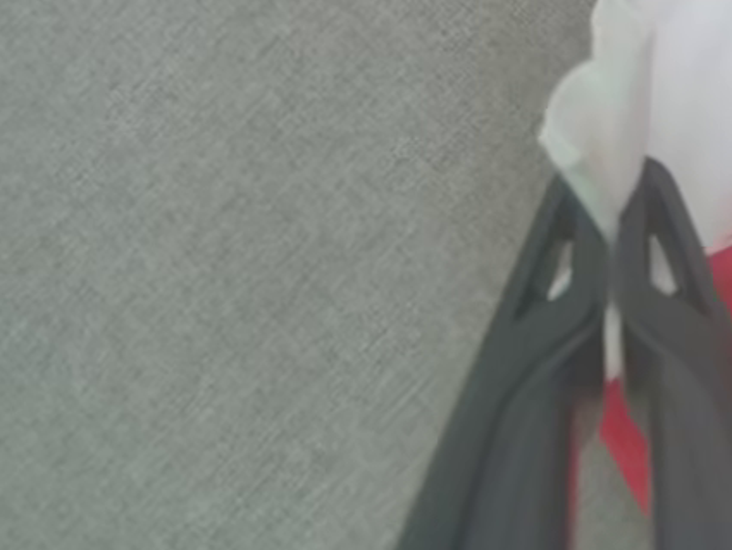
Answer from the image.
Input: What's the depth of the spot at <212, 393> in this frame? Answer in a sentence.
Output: The spot at <212, 393> sits 262 mm from the camera.
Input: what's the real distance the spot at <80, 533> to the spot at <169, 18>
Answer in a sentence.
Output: The direct distance between the spot at <80, 533> and the spot at <169, 18> works out to 146 mm.
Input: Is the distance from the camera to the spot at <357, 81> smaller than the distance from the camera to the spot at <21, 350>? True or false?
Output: True.
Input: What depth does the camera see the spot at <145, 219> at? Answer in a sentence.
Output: Relative to the camera, the spot at <145, 219> sits at a depth of 270 mm.
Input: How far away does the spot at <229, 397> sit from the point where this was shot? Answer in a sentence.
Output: The camera is separated from the spot at <229, 397> by 260 mm.
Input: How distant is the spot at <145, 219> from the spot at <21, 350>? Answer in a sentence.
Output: The spot at <21, 350> and the spot at <145, 219> are 52 mm apart.
